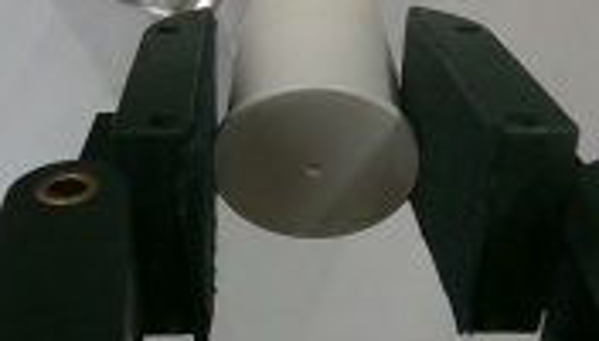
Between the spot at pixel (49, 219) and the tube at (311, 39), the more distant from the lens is the tube at (311, 39).
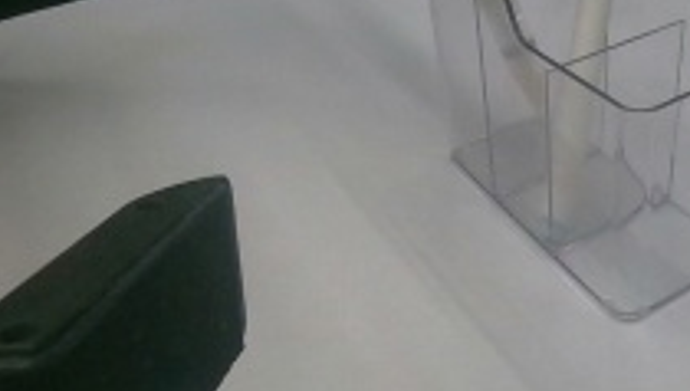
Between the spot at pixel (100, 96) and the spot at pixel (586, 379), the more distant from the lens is the spot at pixel (100, 96).
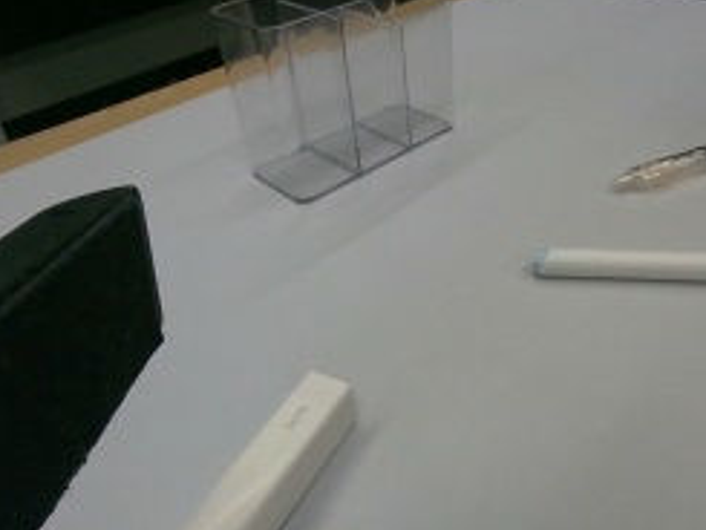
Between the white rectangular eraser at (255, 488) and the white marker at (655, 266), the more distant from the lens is the white marker.
